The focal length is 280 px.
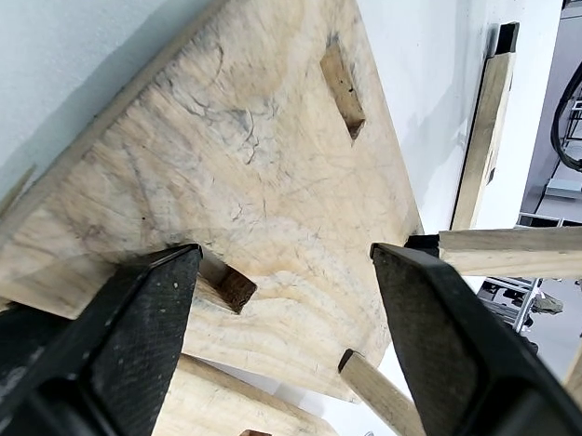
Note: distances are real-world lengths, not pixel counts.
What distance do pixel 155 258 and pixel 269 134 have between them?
5.4 centimetres

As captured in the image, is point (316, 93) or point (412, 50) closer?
point (316, 93)

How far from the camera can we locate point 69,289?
0.07 m

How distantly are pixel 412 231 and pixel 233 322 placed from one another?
17.5 cm

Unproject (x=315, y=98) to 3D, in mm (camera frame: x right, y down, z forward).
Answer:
(9, -44, 107)

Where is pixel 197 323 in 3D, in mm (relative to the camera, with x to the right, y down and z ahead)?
(-34, 38, 99)

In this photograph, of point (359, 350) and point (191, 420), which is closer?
point (191, 420)

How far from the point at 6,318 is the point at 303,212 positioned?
96mm

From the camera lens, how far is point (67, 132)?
0.07 meters

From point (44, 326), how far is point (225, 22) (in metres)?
0.09

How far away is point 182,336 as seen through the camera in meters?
0.08

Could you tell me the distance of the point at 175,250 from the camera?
0.263 feet

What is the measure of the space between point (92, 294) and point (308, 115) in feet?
0.29

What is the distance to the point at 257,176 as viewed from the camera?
0.10m

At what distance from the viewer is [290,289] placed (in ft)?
0.43

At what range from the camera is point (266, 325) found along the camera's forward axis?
0.13 m

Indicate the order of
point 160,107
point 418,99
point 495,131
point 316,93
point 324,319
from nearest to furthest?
point 160,107 → point 316,93 → point 324,319 → point 418,99 → point 495,131

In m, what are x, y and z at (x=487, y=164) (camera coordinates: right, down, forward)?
(0.210, -0.057, 0.309)

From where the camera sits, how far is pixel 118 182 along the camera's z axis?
2.75 inches

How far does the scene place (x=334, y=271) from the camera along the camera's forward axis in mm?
155

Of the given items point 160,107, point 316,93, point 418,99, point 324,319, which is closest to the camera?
point 160,107

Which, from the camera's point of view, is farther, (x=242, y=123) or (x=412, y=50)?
(x=412, y=50)
